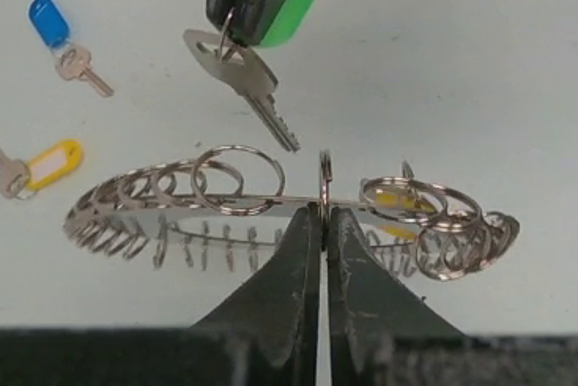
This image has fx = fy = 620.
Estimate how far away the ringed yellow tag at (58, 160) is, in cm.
43.8
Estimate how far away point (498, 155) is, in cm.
36.9
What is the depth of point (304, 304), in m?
0.092
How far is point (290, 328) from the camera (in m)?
0.080
